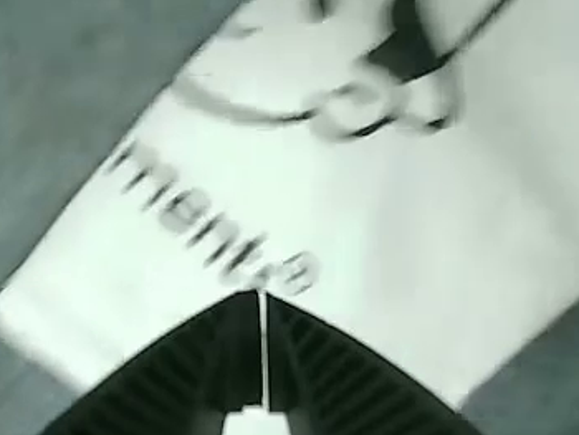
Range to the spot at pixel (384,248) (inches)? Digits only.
10.0
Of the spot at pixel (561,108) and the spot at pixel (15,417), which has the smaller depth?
spot at pixel (561,108)
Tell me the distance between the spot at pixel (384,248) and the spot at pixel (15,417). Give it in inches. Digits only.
6.0
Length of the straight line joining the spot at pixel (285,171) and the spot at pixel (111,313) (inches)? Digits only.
3.2
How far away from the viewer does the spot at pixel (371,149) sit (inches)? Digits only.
9.8
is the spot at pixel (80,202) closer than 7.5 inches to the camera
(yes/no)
No
